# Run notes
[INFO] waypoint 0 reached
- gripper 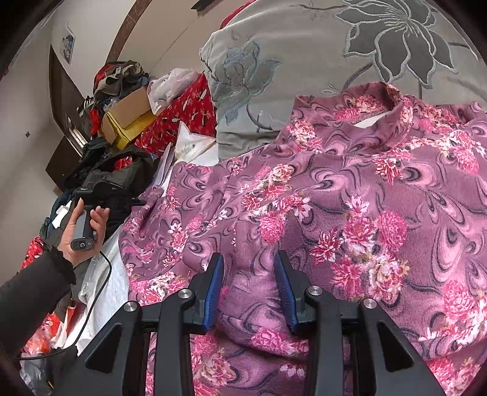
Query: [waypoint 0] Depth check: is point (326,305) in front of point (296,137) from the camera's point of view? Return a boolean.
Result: True
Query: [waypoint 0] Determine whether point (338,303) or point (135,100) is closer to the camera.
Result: That's point (338,303).
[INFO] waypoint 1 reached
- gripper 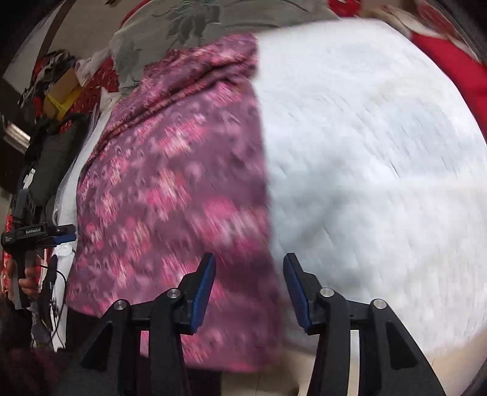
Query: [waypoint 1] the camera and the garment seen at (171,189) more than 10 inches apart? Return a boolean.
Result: False
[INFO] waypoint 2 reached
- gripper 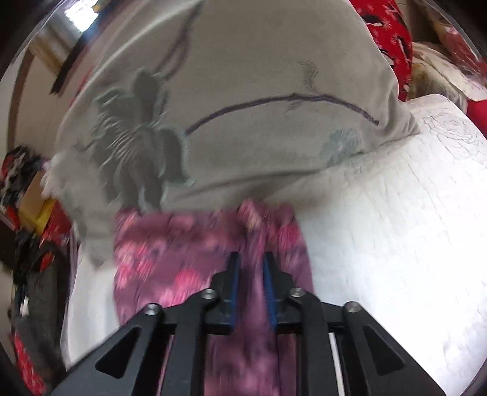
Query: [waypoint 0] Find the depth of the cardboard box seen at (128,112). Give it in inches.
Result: Roughly 25.8 inches.
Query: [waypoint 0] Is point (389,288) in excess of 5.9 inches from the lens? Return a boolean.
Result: False
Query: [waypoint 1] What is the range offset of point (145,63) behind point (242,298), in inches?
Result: 8.4 inches.
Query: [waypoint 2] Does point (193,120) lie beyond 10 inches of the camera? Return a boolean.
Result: False
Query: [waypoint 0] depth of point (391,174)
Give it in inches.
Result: Point (391,174) sits about 3.7 inches away.
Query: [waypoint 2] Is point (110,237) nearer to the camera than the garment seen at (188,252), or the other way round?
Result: Pretty sure it's the garment seen at (188,252).
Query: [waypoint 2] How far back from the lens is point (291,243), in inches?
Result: The depth is 5.1 inches.
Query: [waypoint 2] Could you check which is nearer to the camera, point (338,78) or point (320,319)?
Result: Point (320,319) is closer.
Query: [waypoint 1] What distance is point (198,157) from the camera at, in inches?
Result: About 7.0 inches from the camera.
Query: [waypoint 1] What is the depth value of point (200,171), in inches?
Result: Approximately 6.7 inches.
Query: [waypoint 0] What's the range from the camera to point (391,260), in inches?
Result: Roughly 2.9 inches from the viewpoint.
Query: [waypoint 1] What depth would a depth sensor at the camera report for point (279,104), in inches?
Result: Somewhere near 6.5 inches.
